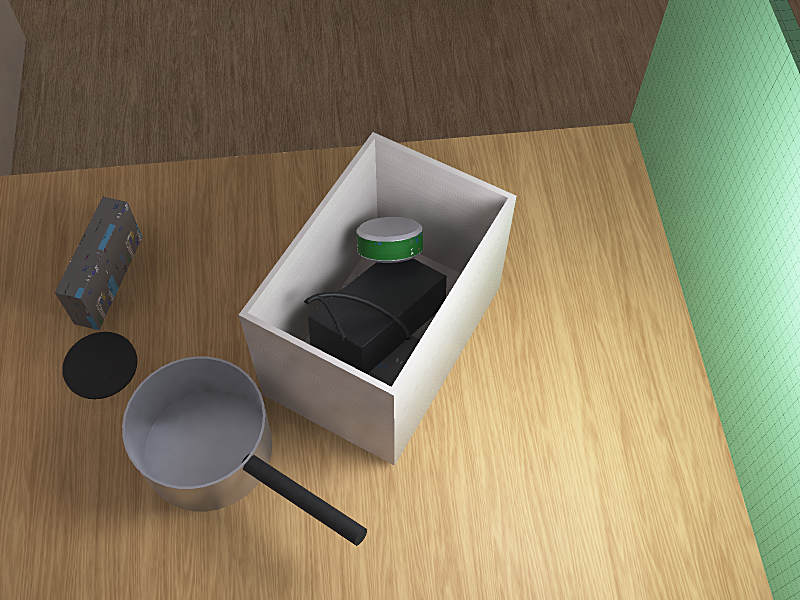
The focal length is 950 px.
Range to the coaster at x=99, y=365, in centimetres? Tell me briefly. Close to 127 cm.
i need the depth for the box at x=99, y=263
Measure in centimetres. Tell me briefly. About 126 cm.
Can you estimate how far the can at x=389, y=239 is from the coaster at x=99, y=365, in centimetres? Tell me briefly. ~43 cm
